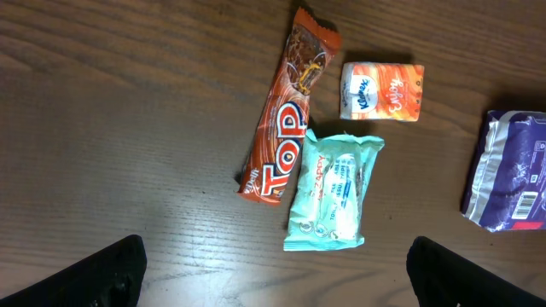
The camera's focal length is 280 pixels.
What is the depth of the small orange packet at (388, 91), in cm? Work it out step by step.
Physical size ≈ 7.5 cm
Opposite edges: (340, 90), (421, 92)
Size in the image = √((421 - 340)² + (92 - 90)²) = 81 px
Depth = focal length × physical size / size in the image = 280 × 7.5 / 81 = 25.9 cm
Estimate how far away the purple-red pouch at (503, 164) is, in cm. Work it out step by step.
Physical size ≈ 12.9 cm
Opposite edges: (503, 111), (503, 229)
Size in the image = 229 - 111 = 118 px
Depth = focal length × physical size / size in the image = 280 × 12.9 / 118 = 30.6 cm
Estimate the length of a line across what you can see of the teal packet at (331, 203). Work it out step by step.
Physical size ≈ 12.1 cm
Opposite edges: (323, 250), (345, 135)
Size in the image = √((345 - 323)² + (250 - 135)²) = 117 px
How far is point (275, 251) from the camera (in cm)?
30.6
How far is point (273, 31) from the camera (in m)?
0.25
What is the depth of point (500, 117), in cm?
29.8
